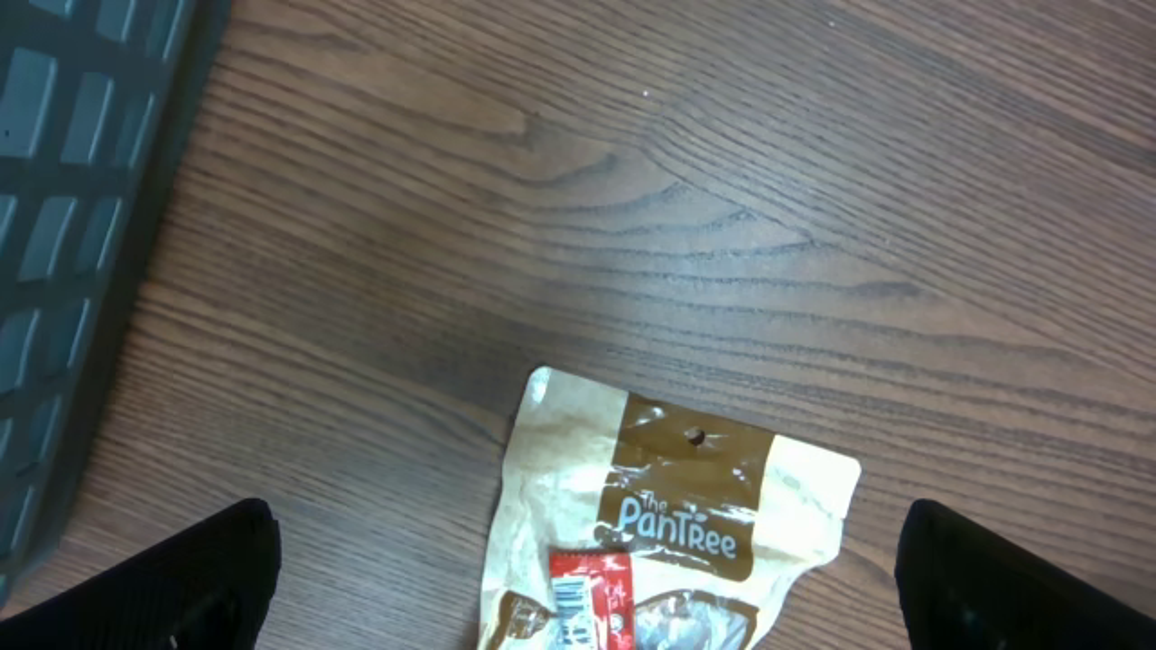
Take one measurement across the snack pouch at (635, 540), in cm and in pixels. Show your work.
Physical size ≈ 13.6 cm
Edges: (499, 503), (792, 584)
Size in the image = √((792 − 499)² + (584 − 503)²) = 304 px
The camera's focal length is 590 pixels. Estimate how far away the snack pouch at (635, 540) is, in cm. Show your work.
Distance = focal length × physical size ÷ size in the image = 590 × 13.6 ÷ 304 = 26.4 cm
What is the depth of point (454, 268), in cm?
24.8
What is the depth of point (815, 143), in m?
0.247
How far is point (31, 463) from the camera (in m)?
0.202
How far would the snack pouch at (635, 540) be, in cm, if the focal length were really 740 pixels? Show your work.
Distance = focal length × physical size ÷ size in the image = 740 × 13.6 ÷ 304 = 33.1 cm
